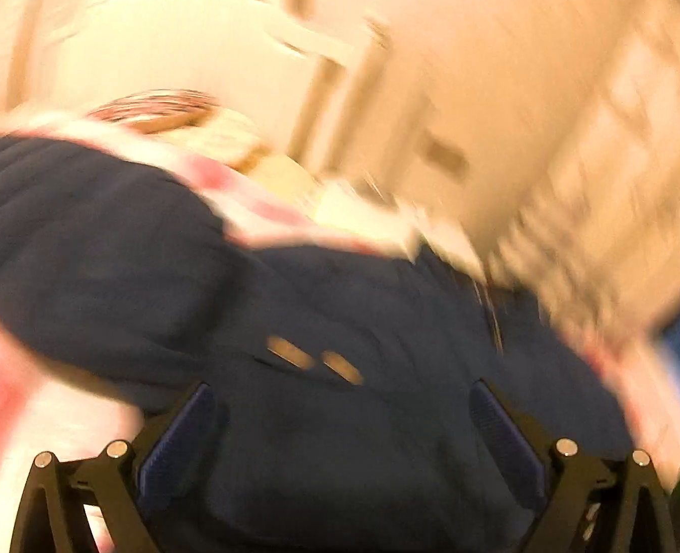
The distance from the camera to the spot at pixel (473, 444) comes out to 159 mm.
The straight-line distance between the spot at pixel (401, 208) and the spot at pixel (473, 444) is 906 mm.
The spot at pixel (232, 301) lies at roughly 185 mm from the camera.
Of the pair the spot at pixel (420, 534) and the spot at pixel (401, 208), the one farther out is the spot at pixel (401, 208).
The estimated depth of the spot at pixel (552, 450) from the camera is 59 mm.
The distance from the spot at pixel (552, 450) to the spot at pixel (231, 416) is 134 mm.
In this photo, of the spot at pixel (233, 525) and the spot at pixel (231, 416), the one closer to the camera is the spot at pixel (233, 525).
